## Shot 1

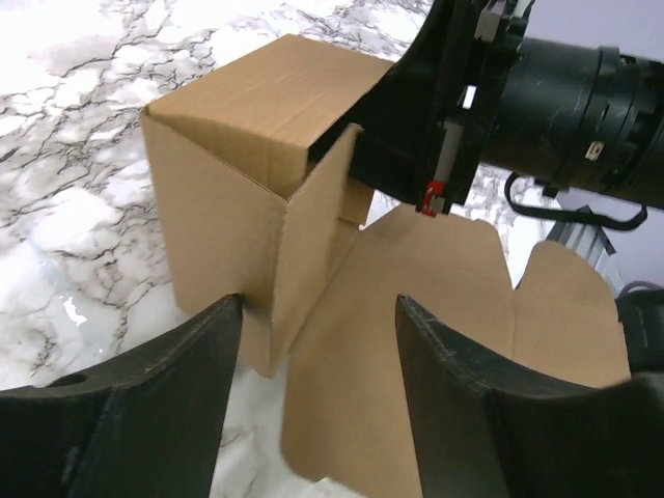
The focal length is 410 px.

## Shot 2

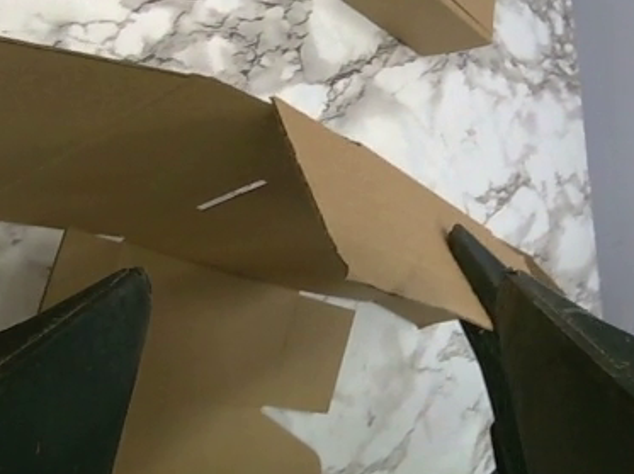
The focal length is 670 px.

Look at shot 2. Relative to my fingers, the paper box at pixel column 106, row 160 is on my left.
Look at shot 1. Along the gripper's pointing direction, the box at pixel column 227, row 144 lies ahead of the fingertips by 26 mm.
